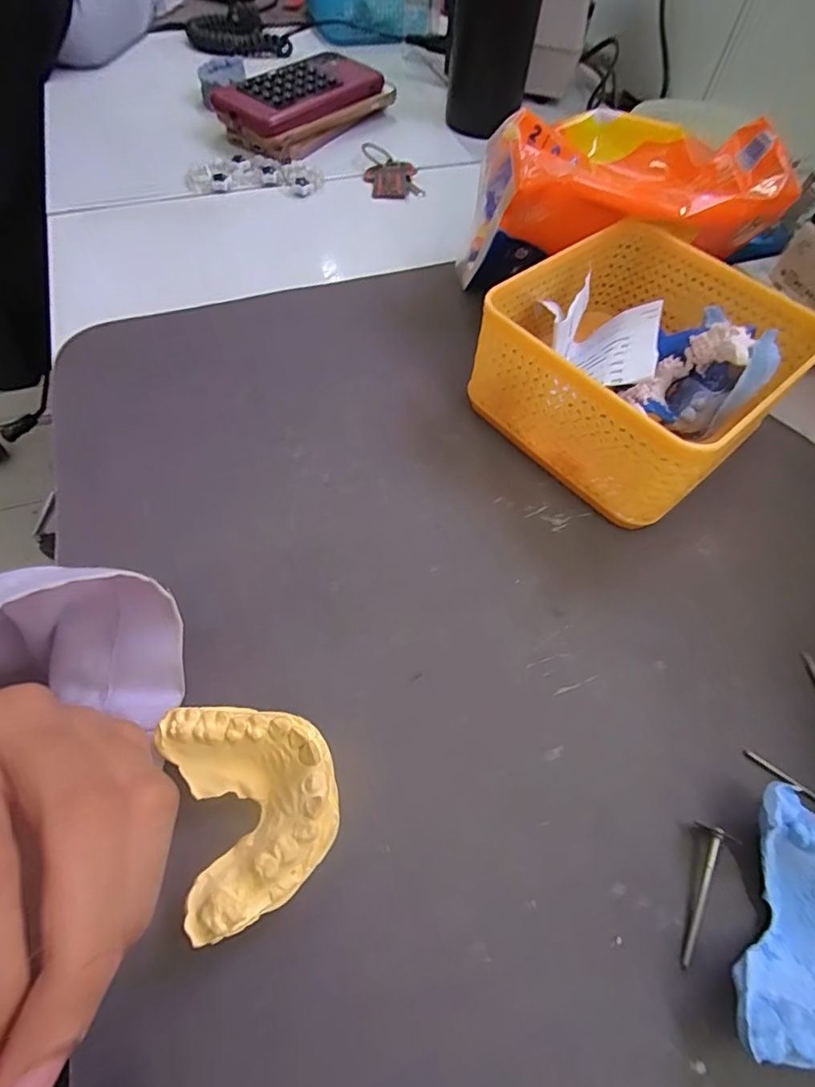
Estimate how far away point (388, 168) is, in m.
0.422
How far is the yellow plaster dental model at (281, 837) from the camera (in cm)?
17.6
